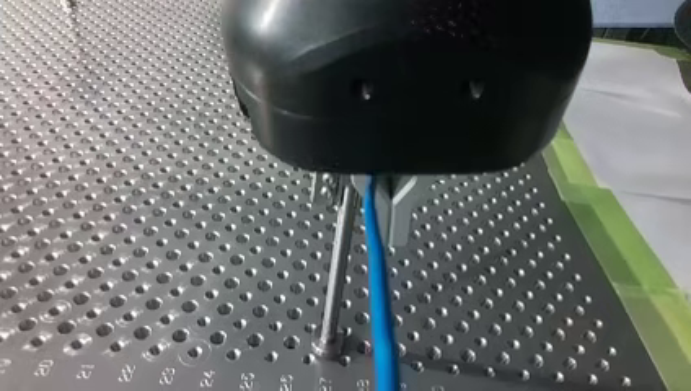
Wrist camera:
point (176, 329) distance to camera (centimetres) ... 27.3
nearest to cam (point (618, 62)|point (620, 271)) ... point (620, 271)
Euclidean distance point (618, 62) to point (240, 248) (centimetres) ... 65.8
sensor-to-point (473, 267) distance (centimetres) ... 33.8
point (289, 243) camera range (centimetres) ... 33.5
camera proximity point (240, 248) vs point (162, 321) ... point (162, 321)
